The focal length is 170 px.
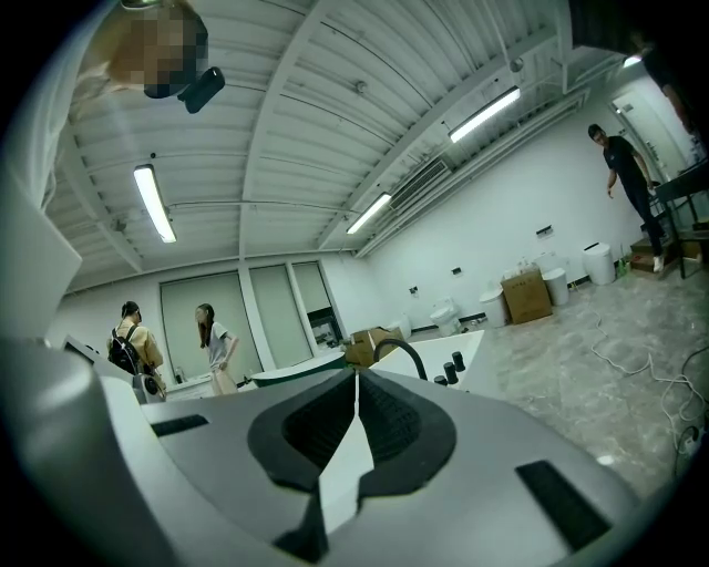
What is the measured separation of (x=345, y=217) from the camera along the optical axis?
275.2cm

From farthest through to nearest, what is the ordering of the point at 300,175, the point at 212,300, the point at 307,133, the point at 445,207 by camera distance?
1. the point at 445,207
2. the point at 212,300
3. the point at 300,175
4. the point at 307,133

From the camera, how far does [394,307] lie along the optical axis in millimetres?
4479

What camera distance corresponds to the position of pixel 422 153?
216.7 cm

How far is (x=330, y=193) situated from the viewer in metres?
2.52

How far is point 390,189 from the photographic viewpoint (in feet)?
9.52

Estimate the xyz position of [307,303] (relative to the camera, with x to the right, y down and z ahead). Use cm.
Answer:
(-113.0, 42.5, 363.4)

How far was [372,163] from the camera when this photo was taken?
2.16 meters

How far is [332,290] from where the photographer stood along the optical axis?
3.94 m

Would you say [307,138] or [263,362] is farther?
[263,362]

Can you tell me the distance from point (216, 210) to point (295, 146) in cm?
141.7

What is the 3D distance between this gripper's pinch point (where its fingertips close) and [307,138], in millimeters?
2246

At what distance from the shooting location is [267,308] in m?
3.08

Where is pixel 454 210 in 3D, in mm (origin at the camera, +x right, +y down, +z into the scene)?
(1921, -1475, 2907)

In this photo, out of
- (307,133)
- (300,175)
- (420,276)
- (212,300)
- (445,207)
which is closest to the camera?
(307,133)

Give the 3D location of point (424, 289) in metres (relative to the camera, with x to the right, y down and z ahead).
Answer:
(1.551, 0.107, 3.741)

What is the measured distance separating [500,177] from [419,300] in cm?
306.7

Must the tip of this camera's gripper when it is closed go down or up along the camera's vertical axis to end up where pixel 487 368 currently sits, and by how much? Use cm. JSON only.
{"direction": "down", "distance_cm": 45.1}

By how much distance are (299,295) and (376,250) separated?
244.9 cm

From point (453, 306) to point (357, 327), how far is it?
217.7cm

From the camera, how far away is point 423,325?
153.48 inches

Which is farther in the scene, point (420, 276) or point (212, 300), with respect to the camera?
point (420, 276)

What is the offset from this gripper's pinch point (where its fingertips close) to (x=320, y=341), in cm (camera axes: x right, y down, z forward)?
(-82.8, 121.6, 348.5)

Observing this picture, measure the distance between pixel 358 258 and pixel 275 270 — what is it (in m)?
2.33

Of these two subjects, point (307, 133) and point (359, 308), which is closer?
point (307, 133)

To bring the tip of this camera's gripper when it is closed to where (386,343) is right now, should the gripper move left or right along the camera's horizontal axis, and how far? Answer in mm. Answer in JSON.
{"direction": "right", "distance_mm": 107}

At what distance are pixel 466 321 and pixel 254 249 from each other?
179.68 inches
